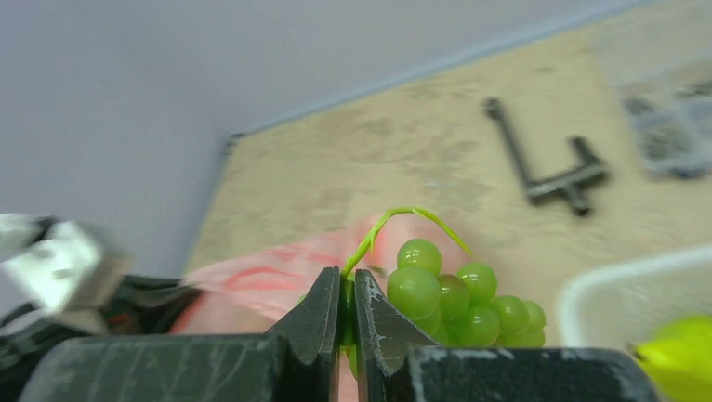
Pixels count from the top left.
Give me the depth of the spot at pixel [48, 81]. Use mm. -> 720 millimetres
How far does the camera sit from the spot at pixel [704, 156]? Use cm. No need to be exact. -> 41 centimetres
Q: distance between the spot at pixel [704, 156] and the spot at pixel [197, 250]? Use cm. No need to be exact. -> 81 centimetres
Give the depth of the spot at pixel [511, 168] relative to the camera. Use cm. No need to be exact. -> 54 centimetres
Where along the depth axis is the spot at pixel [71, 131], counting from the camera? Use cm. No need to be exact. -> 74 centimetres
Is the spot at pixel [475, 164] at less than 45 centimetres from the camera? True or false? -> false
